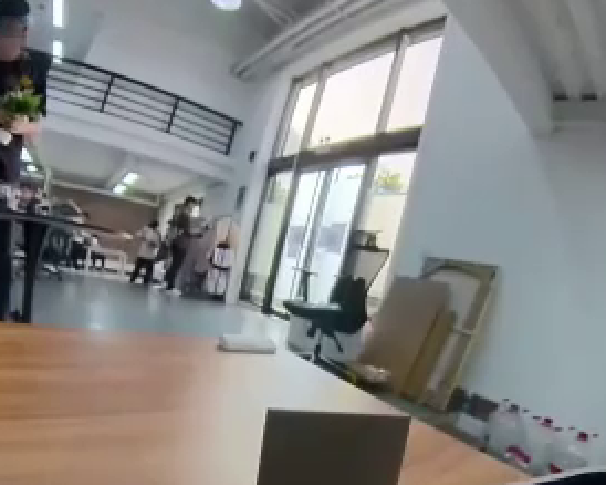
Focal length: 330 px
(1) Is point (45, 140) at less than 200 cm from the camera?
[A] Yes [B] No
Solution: [B] No
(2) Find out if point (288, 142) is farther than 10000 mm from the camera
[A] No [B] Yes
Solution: [A] No
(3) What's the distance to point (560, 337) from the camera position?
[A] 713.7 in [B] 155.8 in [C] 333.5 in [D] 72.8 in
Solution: [D] 72.8 in
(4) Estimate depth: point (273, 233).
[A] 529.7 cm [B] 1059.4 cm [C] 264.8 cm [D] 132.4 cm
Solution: [A] 529.7 cm
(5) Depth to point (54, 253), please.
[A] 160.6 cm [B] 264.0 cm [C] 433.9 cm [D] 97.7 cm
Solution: [C] 433.9 cm
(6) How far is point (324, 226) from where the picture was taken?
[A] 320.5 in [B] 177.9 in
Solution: [B] 177.9 in
